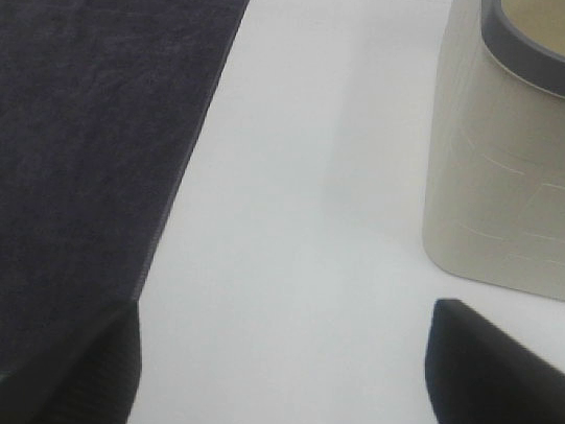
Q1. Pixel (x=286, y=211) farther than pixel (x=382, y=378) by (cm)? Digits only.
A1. 8.3

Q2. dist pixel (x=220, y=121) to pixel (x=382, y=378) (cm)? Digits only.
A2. 28.0

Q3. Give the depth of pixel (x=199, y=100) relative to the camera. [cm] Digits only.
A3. 51.4

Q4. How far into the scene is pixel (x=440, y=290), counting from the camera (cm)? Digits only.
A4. 40.6

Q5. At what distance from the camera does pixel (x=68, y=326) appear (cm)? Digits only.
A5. 36.5

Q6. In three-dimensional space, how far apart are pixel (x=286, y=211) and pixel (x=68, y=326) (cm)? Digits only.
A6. 18.8

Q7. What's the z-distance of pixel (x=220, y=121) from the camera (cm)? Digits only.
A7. 50.6

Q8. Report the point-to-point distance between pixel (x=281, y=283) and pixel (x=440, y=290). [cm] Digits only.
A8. 12.3

